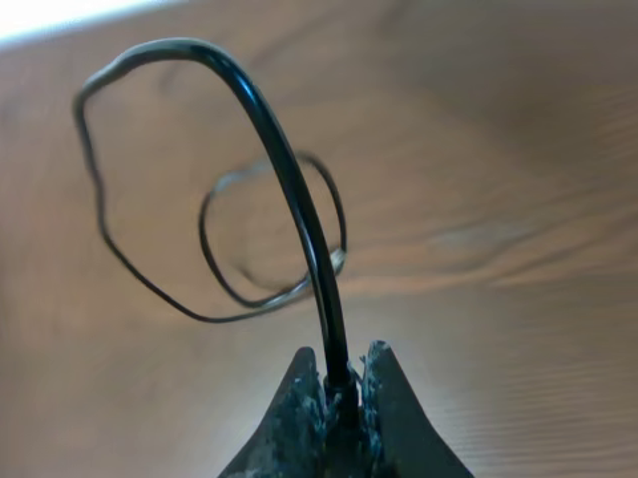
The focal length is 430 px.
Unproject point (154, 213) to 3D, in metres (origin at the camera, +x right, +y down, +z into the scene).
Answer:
(-0.164, -0.026, 0.438)

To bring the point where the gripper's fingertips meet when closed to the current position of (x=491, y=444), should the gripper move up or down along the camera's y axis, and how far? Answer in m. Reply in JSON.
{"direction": "down", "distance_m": 0.131}

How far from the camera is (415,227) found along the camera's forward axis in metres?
0.379

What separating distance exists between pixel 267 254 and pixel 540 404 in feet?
0.862

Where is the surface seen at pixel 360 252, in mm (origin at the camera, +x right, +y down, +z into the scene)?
(38, 12, 386)

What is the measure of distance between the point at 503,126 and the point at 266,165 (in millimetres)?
220

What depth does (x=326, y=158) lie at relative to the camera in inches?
15.99

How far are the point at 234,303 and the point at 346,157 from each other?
0.172 metres

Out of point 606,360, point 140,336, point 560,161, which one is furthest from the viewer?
point 140,336

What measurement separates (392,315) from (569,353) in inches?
5.67

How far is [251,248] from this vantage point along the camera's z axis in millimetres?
410

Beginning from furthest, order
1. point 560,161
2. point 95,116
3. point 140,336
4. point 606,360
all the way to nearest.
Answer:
1. point 95,116
2. point 140,336
3. point 560,161
4. point 606,360

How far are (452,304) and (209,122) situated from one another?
0.293 m

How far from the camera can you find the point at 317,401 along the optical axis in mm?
71

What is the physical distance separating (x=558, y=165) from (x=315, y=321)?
0.822ft

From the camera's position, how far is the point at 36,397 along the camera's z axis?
43.6 cm

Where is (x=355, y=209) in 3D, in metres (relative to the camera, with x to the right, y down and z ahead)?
(0.034, -0.027, 0.393)

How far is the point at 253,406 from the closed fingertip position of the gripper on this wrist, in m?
0.321

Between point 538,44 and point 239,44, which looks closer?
point 538,44

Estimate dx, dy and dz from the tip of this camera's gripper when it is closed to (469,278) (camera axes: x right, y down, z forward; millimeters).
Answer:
(126, -1, 268)

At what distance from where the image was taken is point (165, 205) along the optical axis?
1.431 ft

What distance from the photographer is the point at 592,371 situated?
1.092ft

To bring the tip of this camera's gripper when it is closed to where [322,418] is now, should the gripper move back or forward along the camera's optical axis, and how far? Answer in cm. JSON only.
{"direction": "back", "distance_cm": 2.7}

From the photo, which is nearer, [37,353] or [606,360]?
[606,360]

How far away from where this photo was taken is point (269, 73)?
0.432 m

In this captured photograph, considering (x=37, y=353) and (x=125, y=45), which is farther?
(x=125, y=45)

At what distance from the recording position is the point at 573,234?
0.350 meters
